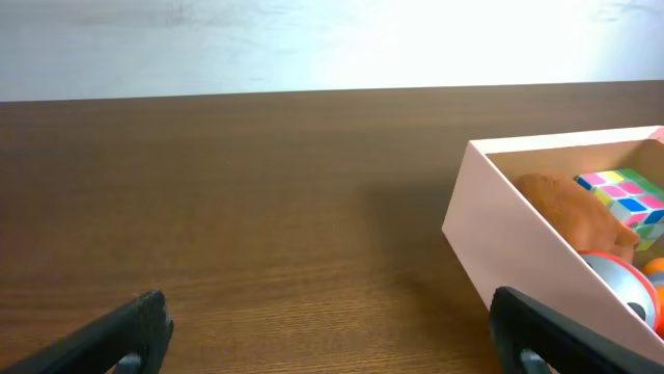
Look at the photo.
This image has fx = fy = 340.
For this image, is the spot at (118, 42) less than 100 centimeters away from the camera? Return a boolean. True
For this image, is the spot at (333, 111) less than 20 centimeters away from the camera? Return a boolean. False
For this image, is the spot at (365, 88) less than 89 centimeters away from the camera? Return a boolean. True
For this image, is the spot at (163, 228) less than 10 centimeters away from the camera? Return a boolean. False
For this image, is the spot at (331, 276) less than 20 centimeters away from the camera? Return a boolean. False
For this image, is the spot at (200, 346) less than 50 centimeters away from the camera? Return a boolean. True
